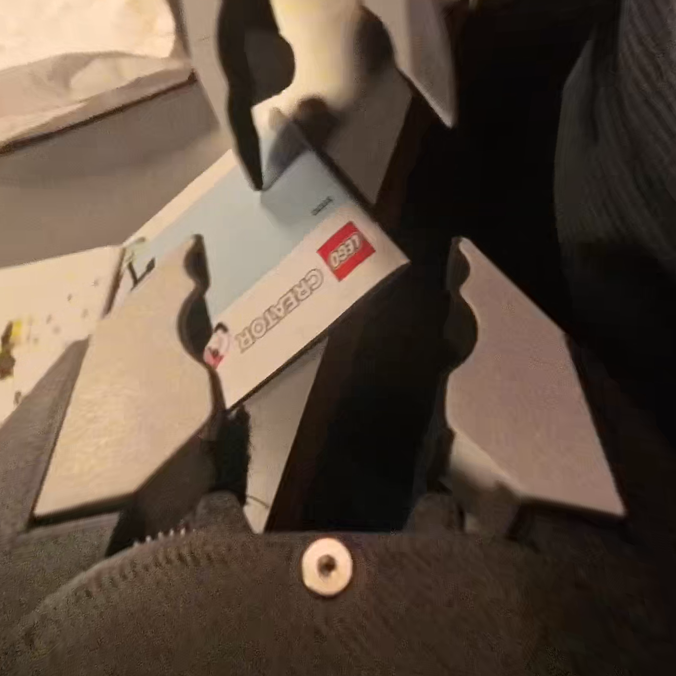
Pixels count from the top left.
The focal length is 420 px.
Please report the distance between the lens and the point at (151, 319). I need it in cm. 9.4
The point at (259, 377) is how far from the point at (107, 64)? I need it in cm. 22.6
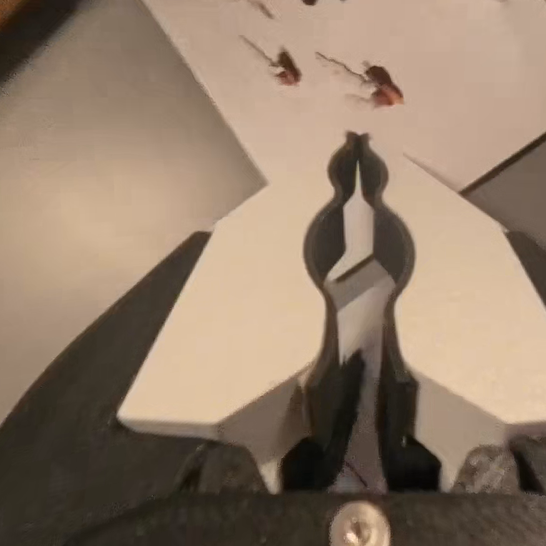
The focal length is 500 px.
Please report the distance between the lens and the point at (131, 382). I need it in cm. 7.7
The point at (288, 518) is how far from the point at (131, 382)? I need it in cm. 3.1
